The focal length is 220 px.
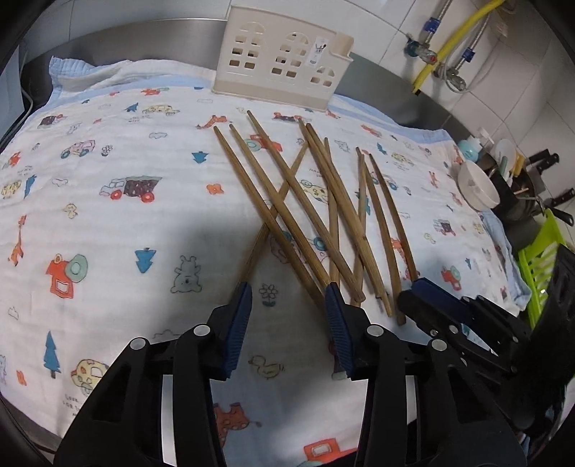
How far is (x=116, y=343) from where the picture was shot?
9.0 centimetres

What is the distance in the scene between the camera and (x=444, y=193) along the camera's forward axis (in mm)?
334

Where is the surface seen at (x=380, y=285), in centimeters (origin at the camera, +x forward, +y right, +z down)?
(16.4, 7.3, 4.2)

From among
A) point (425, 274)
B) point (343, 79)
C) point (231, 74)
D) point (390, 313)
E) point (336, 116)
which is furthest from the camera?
point (343, 79)

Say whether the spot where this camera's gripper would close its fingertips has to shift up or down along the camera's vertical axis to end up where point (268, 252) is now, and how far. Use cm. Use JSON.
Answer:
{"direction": "up", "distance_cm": 2.1}

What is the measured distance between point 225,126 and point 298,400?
0.266 meters

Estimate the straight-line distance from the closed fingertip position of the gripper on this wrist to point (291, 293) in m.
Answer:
0.019

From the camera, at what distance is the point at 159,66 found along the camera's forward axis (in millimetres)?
238

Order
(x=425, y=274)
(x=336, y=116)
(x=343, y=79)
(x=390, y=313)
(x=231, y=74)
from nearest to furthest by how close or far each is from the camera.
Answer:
(x=390, y=313), (x=425, y=274), (x=231, y=74), (x=336, y=116), (x=343, y=79)

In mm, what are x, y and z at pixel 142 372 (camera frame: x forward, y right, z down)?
(50, -49, 46)

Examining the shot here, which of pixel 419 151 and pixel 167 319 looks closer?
pixel 167 319

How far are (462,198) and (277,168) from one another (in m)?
0.418

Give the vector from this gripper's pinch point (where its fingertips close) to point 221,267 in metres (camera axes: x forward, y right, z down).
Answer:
(0.012, -0.045, -0.012)

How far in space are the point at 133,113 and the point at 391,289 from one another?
1.141 feet

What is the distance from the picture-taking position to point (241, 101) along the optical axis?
0.888 ft

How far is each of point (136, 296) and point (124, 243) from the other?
0.132 feet

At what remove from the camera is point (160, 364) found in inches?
2.41

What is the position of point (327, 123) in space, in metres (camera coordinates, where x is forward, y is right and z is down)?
(0.311, 0.059, -0.169)

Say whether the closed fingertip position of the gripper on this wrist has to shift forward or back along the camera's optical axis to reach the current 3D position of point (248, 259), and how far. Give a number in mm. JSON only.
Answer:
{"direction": "forward", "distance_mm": 21}

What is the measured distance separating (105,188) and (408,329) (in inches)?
11.32

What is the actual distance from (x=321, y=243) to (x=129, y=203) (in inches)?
6.27

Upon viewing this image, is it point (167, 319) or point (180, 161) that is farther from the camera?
point (180, 161)

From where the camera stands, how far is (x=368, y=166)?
27.8 cm

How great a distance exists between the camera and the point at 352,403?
11.3cm

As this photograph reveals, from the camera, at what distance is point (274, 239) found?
0.168 metres

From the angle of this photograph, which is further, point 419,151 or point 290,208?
point 419,151

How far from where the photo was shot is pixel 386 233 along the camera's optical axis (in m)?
0.207
